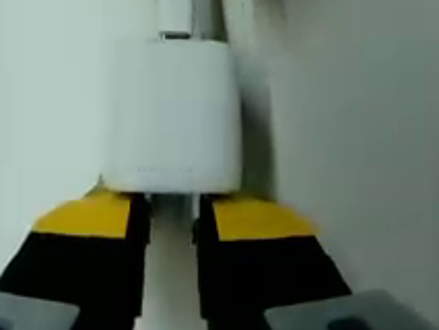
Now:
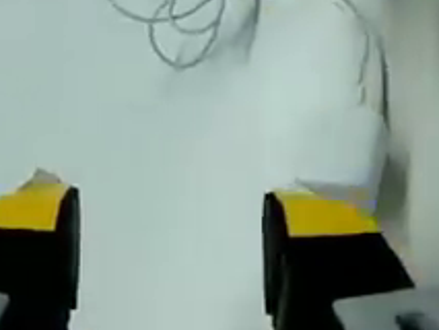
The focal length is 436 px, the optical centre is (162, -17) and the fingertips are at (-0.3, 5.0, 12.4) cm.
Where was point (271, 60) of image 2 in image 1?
out of view
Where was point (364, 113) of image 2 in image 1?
[204, 47]
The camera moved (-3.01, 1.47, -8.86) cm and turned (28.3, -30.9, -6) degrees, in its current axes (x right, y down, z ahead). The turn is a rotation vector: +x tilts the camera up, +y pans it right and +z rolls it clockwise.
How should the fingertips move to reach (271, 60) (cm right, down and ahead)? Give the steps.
Same point in image 1: out of view, so can't triangulate
Depth ≈ 26.5 cm
Right of the camera ≈ 6.8 cm
Down from the camera ≈ 4.9 cm
Offset = (right, down, depth) − fingertips = (6.8, 4.9, 26.5) − (-0.3, 5.0, 12.4) = (7.1, -0.1, 14.1) cm
Between the fingers? no
